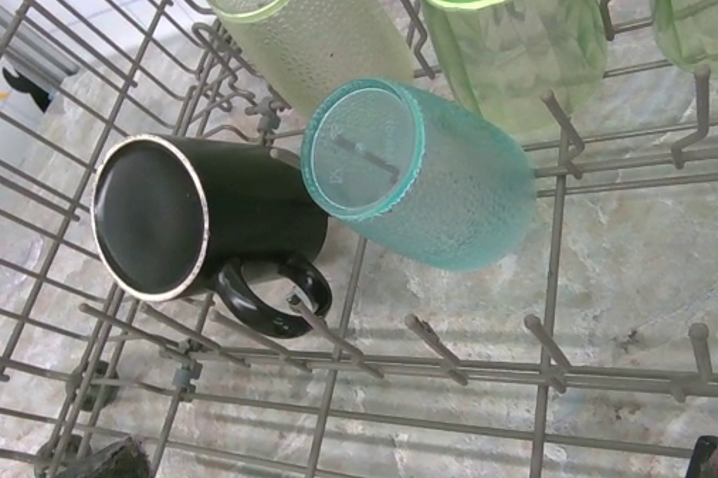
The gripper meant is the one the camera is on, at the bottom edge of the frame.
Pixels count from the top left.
Q: I'm aiming for the green tumblers at x=512, y=12: left or right from here? Use a full sentence.
A: To bring the tool in line with the green tumblers at x=512, y=12, nudge it right.
Q: What is the full left/right, up/down, forward/back move of the jaws toward the teal tumbler at x=427, y=182? (in inches) Use a full sentence.
A: For the tool tip to get to the teal tumbler at x=427, y=182, move it 0.2 inches to the right, 0.5 inches up and 4.8 inches forward.
